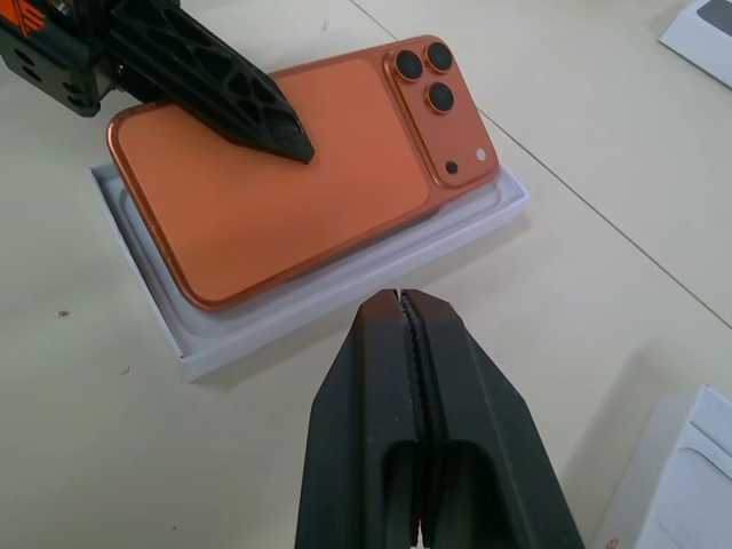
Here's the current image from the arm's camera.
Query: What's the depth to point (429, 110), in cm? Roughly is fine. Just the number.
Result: 20
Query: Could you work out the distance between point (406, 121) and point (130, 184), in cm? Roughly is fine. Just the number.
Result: 11
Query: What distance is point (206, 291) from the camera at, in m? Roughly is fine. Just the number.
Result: 0.15
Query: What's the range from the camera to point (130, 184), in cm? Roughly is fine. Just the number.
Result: 15
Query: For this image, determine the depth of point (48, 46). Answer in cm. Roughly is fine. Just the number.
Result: 14
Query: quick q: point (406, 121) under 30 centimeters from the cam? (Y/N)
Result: Y
